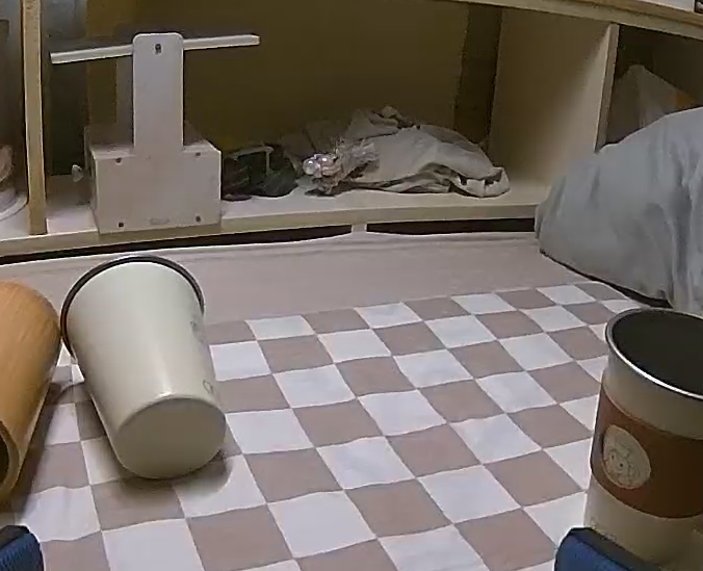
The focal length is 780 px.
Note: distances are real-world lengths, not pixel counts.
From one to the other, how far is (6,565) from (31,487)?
266 mm

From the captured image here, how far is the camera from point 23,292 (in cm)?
40.8

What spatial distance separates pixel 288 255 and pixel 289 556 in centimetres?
48.7

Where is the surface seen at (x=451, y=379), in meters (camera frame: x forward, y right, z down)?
(0.488, 0.064, 0.059)

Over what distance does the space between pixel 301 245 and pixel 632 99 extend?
0.647m

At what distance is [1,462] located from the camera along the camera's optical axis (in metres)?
0.348

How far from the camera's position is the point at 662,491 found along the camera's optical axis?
314 mm

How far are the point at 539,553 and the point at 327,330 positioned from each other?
232mm

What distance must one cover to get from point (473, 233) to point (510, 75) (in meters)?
0.342

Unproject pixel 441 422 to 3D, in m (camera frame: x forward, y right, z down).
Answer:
(0.441, 0.052, 0.078)

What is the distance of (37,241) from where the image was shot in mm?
745

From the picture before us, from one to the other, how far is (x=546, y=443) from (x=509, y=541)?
9.1 cm

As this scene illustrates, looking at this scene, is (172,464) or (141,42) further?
(141,42)

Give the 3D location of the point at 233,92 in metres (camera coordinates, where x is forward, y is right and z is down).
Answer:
(1.028, -0.157, -0.264)

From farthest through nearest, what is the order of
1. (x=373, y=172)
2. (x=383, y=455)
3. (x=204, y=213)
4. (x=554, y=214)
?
(x=373, y=172) > (x=554, y=214) > (x=204, y=213) > (x=383, y=455)

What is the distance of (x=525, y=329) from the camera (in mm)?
554

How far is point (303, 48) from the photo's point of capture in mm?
1049

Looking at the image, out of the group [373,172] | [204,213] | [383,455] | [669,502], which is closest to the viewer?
[669,502]

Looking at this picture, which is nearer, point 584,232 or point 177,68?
point 177,68

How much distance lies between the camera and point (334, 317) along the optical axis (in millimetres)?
549

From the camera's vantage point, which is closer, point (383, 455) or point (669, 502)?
point (669, 502)

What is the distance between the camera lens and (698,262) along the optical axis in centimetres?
74.8

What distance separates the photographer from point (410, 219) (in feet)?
3.045
